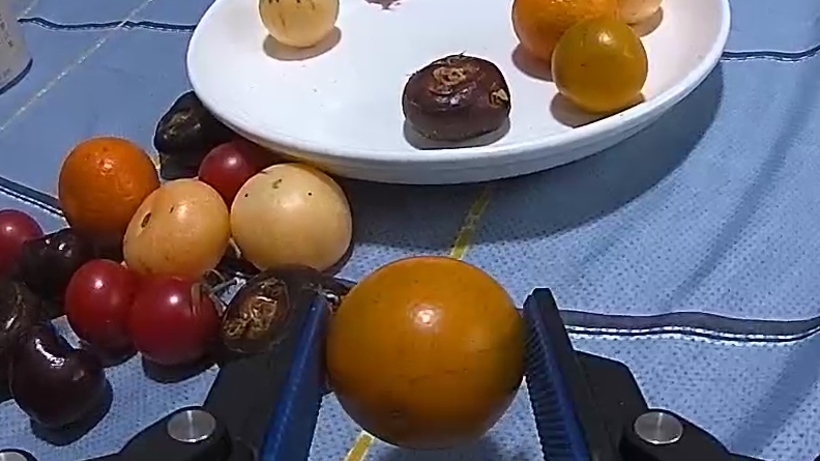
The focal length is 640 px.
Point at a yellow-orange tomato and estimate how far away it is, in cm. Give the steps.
Location: (598, 63)
Endpoints: (552, 66), (647, 66)
Apparent size = 647 - 552 = 95 px
Actual size ≈ 3.7 cm
Depth = focal length * actual size / apparent size = 640 * 3.7 / 95 = 24.9 cm
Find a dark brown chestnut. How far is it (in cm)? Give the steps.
Location: (461, 96)
Endpoints: (403, 113), (506, 83)
Apparent size = sqrt((506 - 403)^2 + (113 - 83)^2) = 107 px
Actual size ≈ 4.1 cm
Depth = focal length * actual size / apparent size = 640 * 4.1 / 107 = 24.5 cm
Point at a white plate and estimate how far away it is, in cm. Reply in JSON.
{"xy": [328, 106], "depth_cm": 28.2}
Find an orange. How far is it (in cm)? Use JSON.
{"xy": [426, 339], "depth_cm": 10.6}
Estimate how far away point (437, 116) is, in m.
0.238
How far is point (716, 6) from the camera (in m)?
0.260
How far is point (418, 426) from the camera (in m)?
0.107
